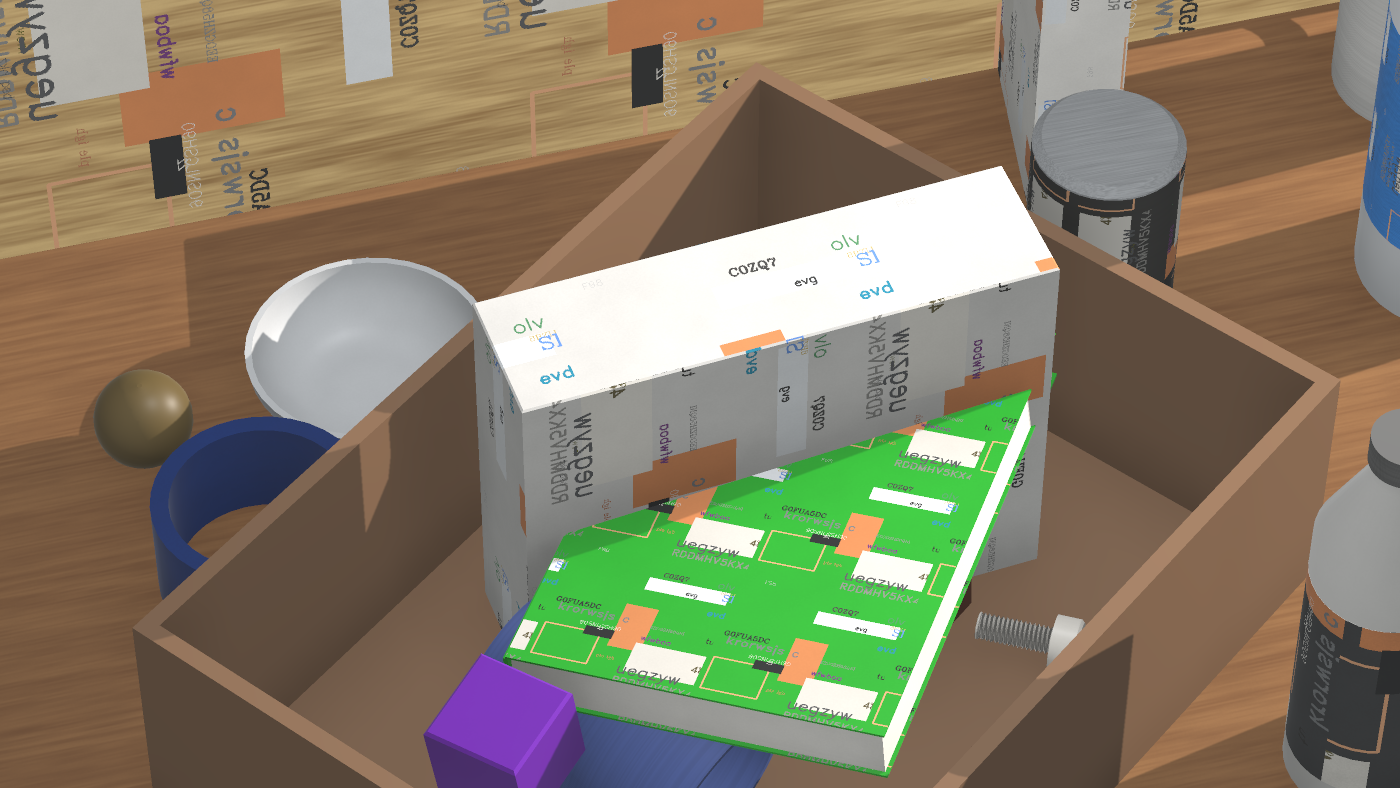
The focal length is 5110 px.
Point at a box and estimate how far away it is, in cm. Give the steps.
Pixel: (759, 365)
Edge pixels: (478, 428), (1051, 364)
Size in the image = sqrt((1051 - 478)**2 + (428 - 364)**2) = 577 px
Physical size ~ 23.4 cm
Distance = focal length * physical size / size in the image = 5110 * 23.4 / 577 = 207.2 cm
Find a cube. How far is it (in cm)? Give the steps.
Pixel: (504, 731)
Edge pixels: (433, 721), (578, 721)
Size in the image = 578 - 433 = 145 px
Physical size ~ 5.7 cm
Distance = focal length * physical size / size in the image = 5110 * 5.7 / 145 = 200.9 cm
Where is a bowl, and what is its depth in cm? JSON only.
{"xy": [349, 337], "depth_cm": 225.1}
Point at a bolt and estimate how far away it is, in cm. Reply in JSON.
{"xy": [1029, 633], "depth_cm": 212.5}
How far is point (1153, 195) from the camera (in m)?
2.16
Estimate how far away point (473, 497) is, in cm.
216.4
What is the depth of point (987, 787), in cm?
196.8
